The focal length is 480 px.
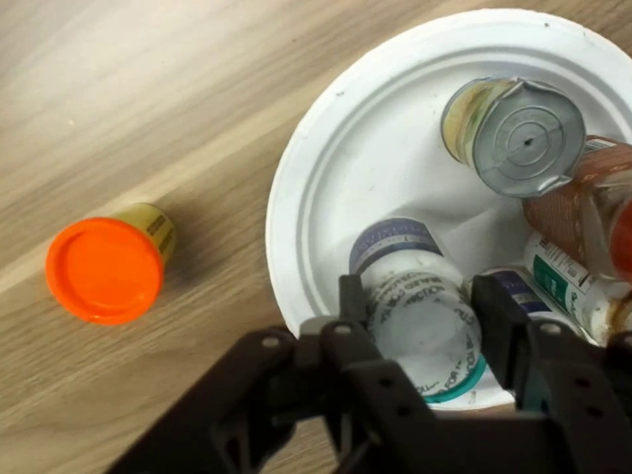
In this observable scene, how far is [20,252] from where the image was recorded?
27.8cm

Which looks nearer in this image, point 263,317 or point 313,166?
point 313,166

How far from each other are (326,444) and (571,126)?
24.5 centimetres

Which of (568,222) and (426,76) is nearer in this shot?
(568,222)

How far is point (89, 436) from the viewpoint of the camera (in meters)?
0.32

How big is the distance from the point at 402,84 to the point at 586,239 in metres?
0.11

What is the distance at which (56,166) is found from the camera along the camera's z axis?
0.857 ft

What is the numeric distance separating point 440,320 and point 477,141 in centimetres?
7.5

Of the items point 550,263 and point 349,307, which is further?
point 550,263

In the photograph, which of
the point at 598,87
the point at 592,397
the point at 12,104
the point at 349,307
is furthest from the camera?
the point at 12,104

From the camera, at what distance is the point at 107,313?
230 millimetres

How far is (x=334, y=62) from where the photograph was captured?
24.1 cm

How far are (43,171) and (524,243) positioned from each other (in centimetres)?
26.5

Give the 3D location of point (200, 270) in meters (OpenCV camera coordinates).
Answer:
(-0.066, 0.019, 0.279)

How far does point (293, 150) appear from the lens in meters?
0.23

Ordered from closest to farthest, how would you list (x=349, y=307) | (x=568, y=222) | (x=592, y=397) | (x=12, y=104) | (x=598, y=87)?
(x=592, y=397)
(x=349, y=307)
(x=568, y=222)
(x=598, y=87)
(x=12, y=104)

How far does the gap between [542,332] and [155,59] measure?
21.4 cm

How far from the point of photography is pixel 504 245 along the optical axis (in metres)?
0.27

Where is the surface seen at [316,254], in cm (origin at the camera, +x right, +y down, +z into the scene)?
(0.0, 1.0, 26.5)

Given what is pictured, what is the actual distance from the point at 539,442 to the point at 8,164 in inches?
10.95

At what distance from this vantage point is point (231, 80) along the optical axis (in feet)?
0.80

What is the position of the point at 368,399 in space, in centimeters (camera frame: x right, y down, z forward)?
(1.0, 3.1, 9.1)

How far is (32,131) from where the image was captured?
0.838 feet
